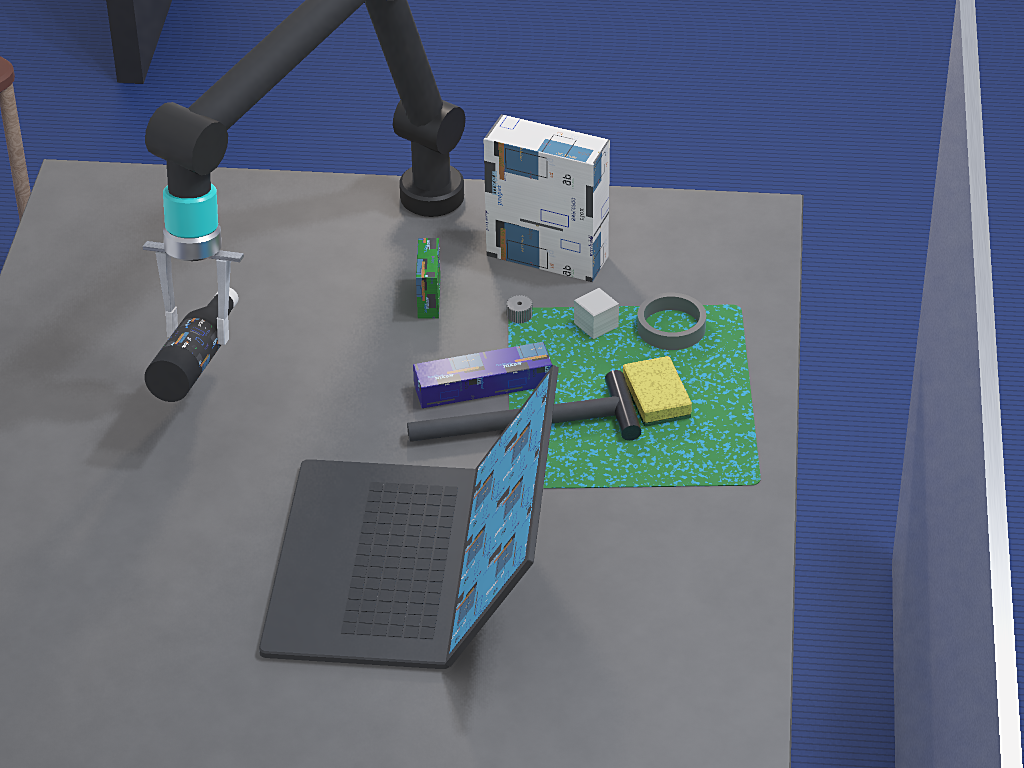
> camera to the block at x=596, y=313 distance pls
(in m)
3.58 meters
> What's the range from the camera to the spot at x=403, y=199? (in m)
3.82 meters
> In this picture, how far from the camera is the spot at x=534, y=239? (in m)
3.70 meters
